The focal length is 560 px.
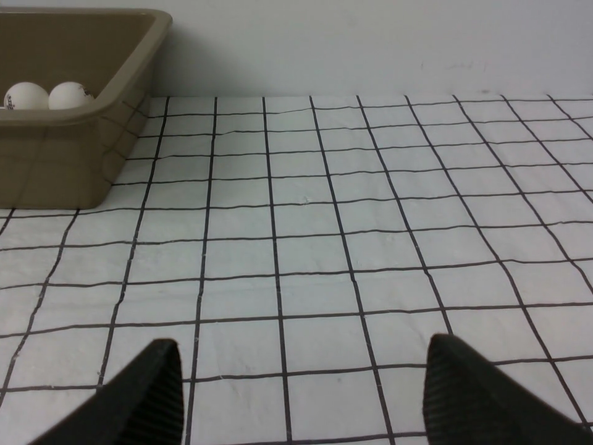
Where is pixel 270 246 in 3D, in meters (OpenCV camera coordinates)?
(-0.018, 0.016, 0.384)

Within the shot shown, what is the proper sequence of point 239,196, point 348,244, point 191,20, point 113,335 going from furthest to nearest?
1. point 191,20
2. point 239,196
3. point 348,244
4. point 113,335

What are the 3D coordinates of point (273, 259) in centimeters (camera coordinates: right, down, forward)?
(-1.5, 2.5, 37.2)

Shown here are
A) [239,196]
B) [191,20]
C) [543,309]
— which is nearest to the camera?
[543,309]

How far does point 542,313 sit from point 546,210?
113mm

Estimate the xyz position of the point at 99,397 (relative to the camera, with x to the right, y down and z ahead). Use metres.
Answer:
(-0.032, 0.028, 0.090)

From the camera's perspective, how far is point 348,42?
0.56m

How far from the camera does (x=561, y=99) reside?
0.58 m

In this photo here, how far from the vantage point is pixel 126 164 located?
0.47 meters

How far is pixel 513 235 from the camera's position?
1.296 ft

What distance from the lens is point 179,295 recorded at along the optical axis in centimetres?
34.3

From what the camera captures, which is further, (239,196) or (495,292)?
(239,196)

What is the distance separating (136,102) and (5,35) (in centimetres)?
16.1

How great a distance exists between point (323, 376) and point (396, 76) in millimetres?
374

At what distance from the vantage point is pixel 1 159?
1.244ft

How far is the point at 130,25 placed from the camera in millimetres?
514

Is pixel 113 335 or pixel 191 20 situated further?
pixel 191 20

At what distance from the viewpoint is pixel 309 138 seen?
514 millimetres

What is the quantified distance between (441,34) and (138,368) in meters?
0.53

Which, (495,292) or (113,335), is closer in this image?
(113,335)

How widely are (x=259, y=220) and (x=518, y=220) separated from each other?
0.616 ft

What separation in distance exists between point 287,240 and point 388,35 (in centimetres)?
27.1

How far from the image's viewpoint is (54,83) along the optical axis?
545 mm
